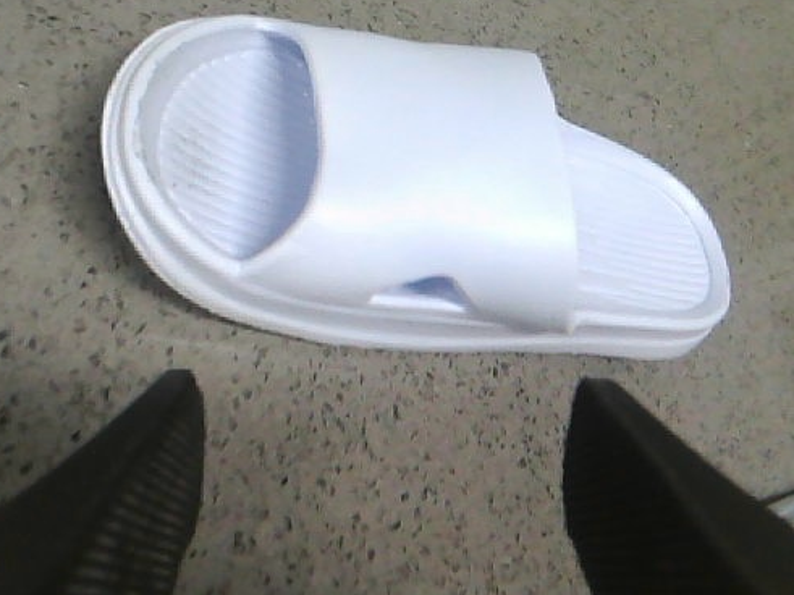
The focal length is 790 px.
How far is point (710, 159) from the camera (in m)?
0.40
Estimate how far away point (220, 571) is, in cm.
19.1
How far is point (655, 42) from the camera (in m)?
0.42
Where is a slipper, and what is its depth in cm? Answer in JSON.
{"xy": [333, 186], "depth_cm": 20.2}
